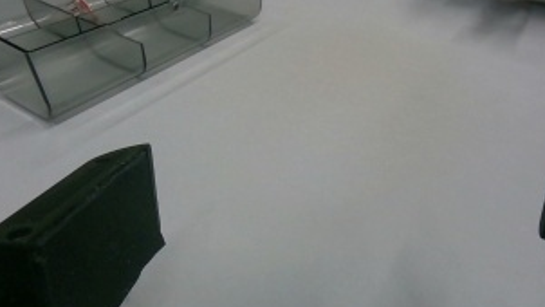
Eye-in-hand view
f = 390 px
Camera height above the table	5.6 inches
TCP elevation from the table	2.5 inches
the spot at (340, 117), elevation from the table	0.0 inches
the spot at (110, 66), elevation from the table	0.7 inches
